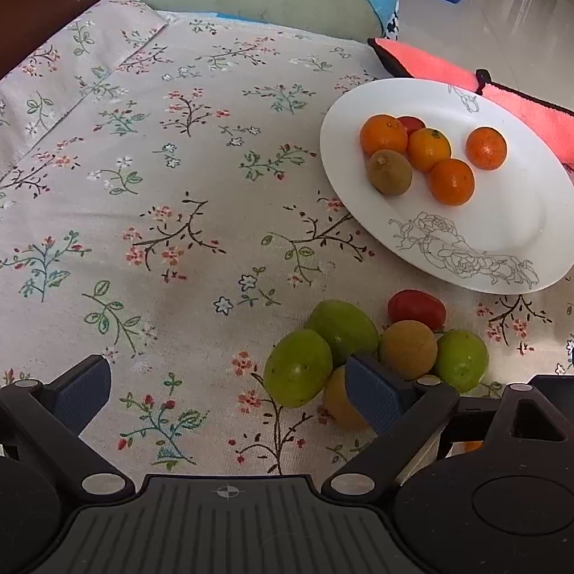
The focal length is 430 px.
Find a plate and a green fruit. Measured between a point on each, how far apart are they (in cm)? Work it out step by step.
Plate: at (515, 238), depth ≈ 23.3 cm
Green fruit: at (300, 364), depth ≈ 16.7 cm
Offset across the image ≈ 16.7 cm
Depth offset = 23.3 - 16.7 = 6.6 cm
Distance = sqrt(offset across the image^2 + depth offset^2) = sqrt(16.7^2 + 6.6^2) = 18.0 cm
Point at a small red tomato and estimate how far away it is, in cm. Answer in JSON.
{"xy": [407, 305], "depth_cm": 19.5}
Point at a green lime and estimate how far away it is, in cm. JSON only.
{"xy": [461, 364], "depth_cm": 16.7}
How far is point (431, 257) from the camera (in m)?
0.217
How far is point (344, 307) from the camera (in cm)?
18.7
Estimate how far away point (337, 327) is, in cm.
18.2
